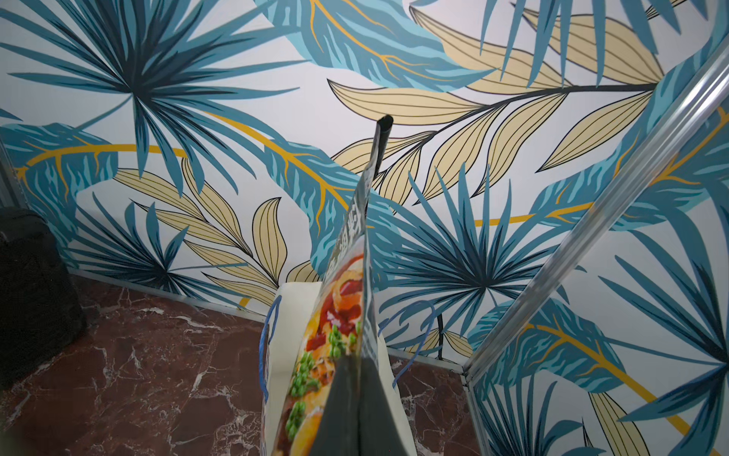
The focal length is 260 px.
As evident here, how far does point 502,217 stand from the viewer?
0.55 meters

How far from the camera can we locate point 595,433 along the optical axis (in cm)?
43.5

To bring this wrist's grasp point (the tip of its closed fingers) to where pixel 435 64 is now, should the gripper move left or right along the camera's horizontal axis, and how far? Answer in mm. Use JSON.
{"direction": "right", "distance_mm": 127}

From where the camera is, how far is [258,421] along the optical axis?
1.687 feet

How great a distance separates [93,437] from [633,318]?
926mm

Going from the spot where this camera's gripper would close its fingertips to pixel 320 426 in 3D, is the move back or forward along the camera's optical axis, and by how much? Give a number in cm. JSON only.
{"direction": "back", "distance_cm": 3.1}

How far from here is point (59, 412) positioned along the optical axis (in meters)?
0.45

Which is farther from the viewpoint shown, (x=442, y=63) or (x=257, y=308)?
(x=257, y=308)

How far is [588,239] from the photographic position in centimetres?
52.1

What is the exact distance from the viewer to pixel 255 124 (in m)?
0.48

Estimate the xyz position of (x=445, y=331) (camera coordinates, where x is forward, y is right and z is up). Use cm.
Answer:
(71.7, 24.4, -28.0)

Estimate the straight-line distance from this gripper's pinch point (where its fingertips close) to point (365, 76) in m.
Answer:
0.45

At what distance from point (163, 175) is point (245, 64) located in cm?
28.8

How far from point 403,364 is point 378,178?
1.597 ft

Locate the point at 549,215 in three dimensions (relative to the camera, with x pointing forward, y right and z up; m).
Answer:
(0.537, 0.401, 0.018)

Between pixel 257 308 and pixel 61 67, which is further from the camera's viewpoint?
pixel 257 308

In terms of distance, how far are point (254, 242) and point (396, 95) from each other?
43.2 centimetres

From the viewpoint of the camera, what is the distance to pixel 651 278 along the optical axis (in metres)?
0.41

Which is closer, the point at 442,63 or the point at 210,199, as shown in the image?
the point at 442,63

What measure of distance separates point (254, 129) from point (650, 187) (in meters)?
0.72

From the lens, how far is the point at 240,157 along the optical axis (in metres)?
0.51

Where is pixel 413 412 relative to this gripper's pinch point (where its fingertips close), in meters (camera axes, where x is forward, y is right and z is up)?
(0.517, 0.132, -0.370)

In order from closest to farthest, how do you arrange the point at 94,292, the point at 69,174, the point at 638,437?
the point at 638,437 → the point at 69,174 → the point at 94,292

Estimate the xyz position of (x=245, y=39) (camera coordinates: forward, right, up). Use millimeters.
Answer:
(421, -186, 284)

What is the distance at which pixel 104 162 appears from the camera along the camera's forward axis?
0.53 m

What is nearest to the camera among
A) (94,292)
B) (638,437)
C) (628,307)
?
(638,437)

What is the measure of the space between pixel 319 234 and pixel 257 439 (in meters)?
0.39
